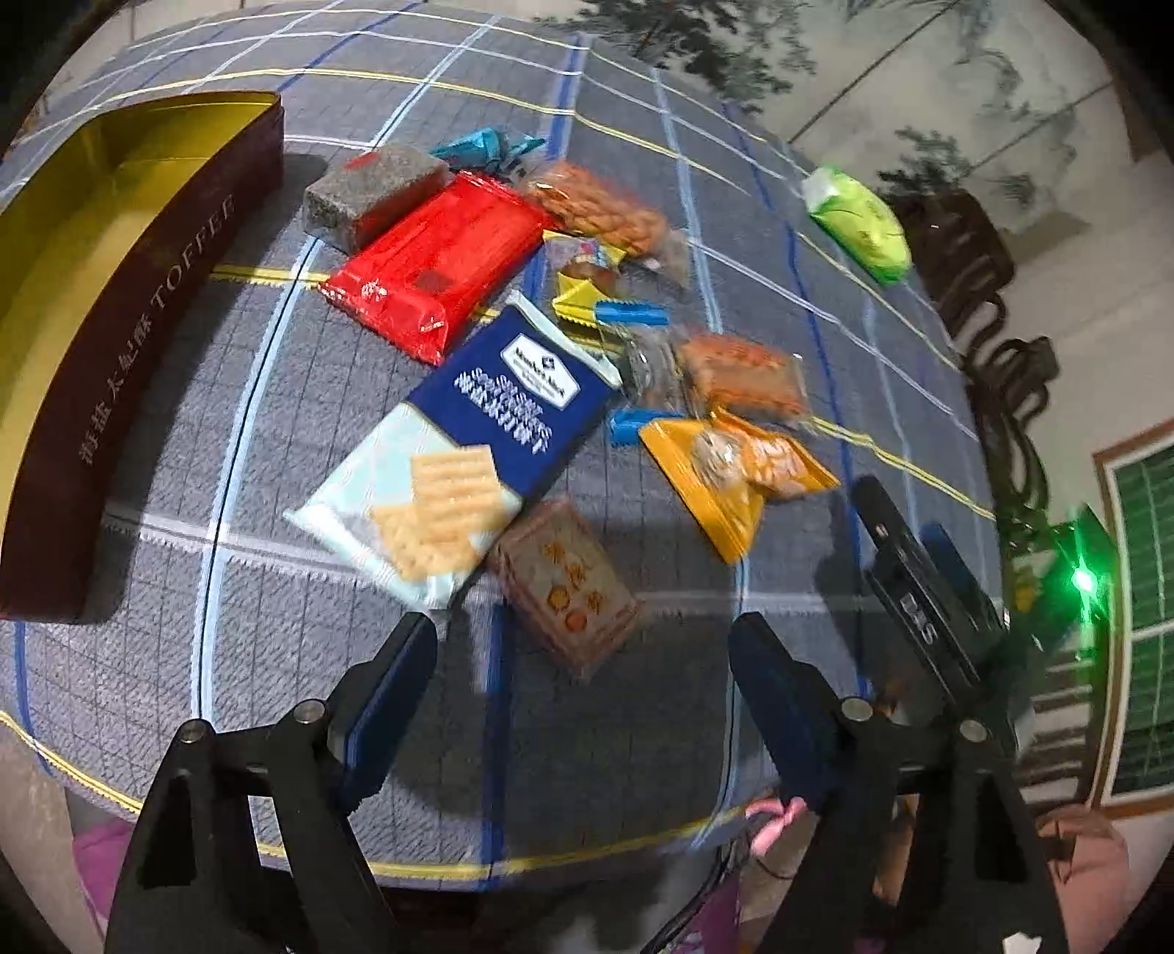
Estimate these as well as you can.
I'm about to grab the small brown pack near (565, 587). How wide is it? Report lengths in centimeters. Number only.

3.4

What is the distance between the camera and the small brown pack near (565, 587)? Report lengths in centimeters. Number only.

13.8

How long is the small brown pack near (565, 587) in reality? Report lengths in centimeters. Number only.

5.2

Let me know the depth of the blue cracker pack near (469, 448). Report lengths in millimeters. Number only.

142

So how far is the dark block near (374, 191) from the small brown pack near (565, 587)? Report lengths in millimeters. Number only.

175

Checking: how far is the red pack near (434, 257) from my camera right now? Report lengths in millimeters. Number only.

159

